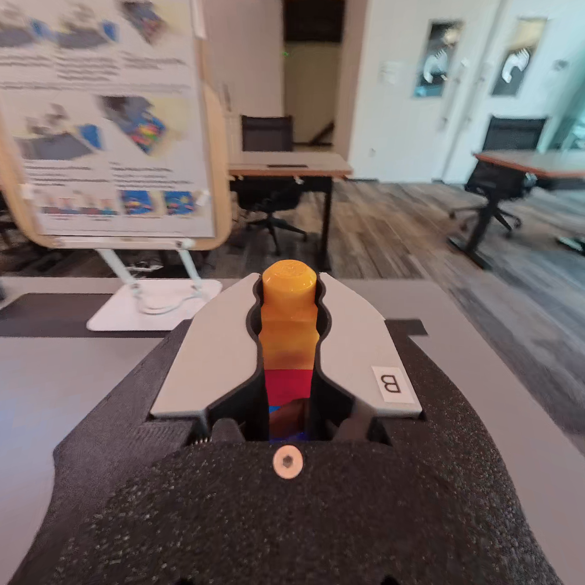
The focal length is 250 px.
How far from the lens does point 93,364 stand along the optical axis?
0.40 metres

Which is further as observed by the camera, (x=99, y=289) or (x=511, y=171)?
(x=511, y=171)

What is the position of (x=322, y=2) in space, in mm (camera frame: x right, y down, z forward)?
(577, -5629, 4766)

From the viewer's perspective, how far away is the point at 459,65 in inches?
133.82

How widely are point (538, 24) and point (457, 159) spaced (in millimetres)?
1601

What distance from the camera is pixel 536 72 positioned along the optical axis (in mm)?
3434

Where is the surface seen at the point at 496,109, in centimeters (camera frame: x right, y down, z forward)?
(306.1, -275.4, 368.8)

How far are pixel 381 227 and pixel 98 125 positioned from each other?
8.854ft

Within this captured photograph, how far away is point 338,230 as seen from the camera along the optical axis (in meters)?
2.61

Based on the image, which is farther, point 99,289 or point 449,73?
point 449,73

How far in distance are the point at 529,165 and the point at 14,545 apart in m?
2.40

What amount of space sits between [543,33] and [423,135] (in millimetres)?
1644

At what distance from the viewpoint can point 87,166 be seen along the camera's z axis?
1.177 feet

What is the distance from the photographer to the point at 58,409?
33.6 cm

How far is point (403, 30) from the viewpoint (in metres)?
3.19

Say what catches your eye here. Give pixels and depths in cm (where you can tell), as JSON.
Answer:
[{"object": "orange block", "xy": [288, 310], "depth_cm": 11.9}, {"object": "red block", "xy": [286, 387], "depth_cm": 14.2}, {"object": "black mat", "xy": [47, 312], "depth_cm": 49.7}, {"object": "blue block", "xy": [274, 409]}, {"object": "stand", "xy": [152, 305], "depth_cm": 49.9}, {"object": "instruction board", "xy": [104, 126], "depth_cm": 34.1}]

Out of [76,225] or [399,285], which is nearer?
[76,225]

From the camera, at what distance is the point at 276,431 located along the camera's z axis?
0.14 meters
